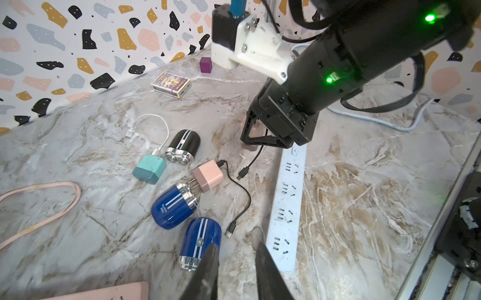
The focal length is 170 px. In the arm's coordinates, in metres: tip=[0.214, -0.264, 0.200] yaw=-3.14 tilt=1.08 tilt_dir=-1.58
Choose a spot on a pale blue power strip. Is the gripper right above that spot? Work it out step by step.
Pale blue power strip: at (286, 202)
Where the gripper would land: (234, 269)
Gap right in the image ≈ 0.086 m
Gap up in the image ≈ 0.087 m
Image right, in the arm's axes = (cos(yaw), sin(yaw)) = (cos(-3.14), sin(-3.14)) = (-1.000, -0.002)
Image up, in the arm's axes = (-sin(yaw), cos(yaw)) = (0.002, -1.000)
Move = gap right * image right + gap up * image up = 0.086 * (-1.000, -0.002) + 0.087 * (0.002, -1.000) = (-0.086, -0.087) m
New position = tip + move = (0.214, -0.264) + (-0.086, -0.087) = (0.128, -0.351) m
Distance to move = sqrt((-0.086)^2 + (-0.087)^2) = 0.122 m
Lined up (within 0.02 m)? 0.122 >= 0.02, so no
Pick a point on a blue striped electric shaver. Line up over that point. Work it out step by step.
Blue striped electric shaver: at (200, 239)
Where the gripper would land: (234, 269)
Gap right in the image ≈ -0.049 m
Gap up in the image ≈ 0.033 m
Image right, in the arm's axes = (cos(yaw), sin(yaw)) = (cos(-3.14), sin(-3.14)) = (-1.000, -0.002)
Image up, in the arm's axes = (-sin(yaw), cos(yaw)) = (0.002, -1.000)
Move = gap right * image right + gap up * image up = -0.049 * (-1.000, -0.002) + 0.033 * (0.002, -1.000) = (0.049, -0.033) m
New position = tip + move = (0.214, -0.264) + (0.049, -0.033) = (0.263, -0.297) m
Distance to move = sqrt(0.049^2 + (-0.033)^2) = 0.059 m
Lined up before the move (within 0.02 m)? 0.059 >= 0.02, so no
